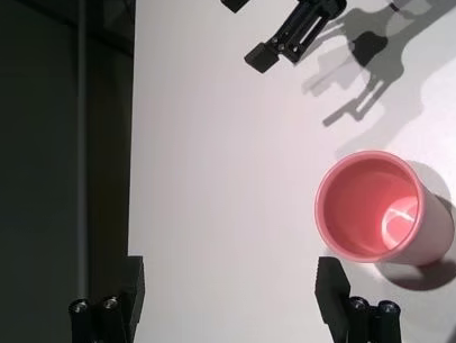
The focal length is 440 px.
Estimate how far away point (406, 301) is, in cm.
30.3
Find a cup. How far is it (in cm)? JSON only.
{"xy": [380, 224], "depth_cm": 32.7}
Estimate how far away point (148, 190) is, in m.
0.552
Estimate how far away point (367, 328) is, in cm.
13.9
